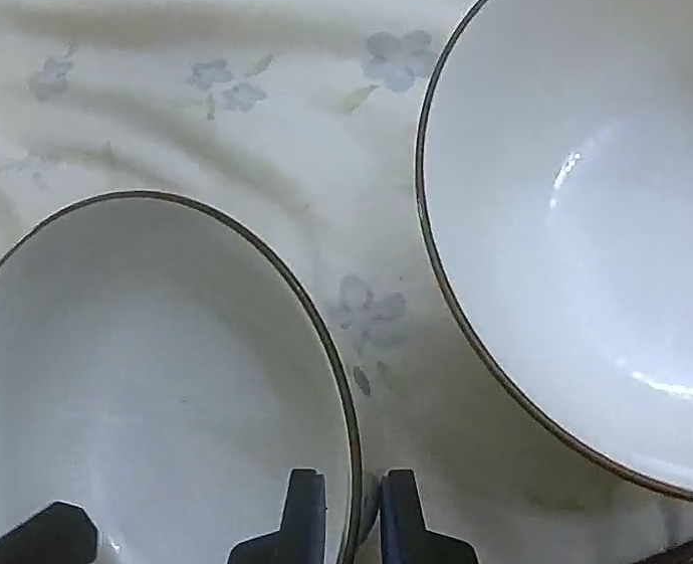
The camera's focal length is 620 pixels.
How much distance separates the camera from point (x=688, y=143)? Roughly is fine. approx. 14 cm
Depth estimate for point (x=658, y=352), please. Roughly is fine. approx. 13 cm
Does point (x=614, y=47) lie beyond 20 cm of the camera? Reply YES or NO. NO
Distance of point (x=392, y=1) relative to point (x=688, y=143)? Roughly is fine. approx. 9 cm
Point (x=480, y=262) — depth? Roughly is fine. approx. 10 cm
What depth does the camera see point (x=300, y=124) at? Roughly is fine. approx. 18 cm
